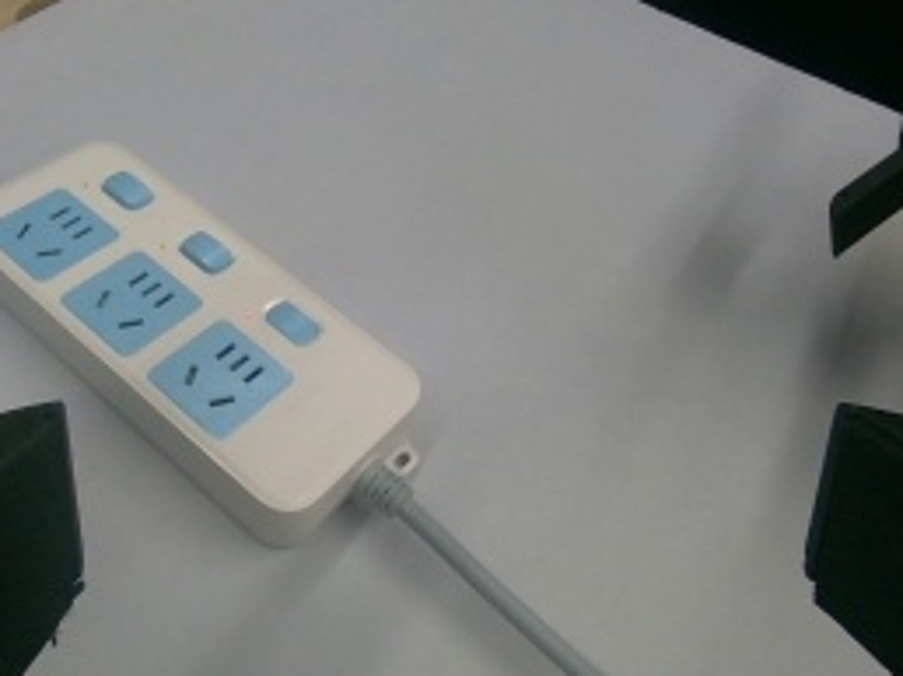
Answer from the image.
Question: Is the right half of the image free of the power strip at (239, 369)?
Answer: Yes

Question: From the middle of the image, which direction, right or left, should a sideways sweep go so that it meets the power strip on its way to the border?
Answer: Left

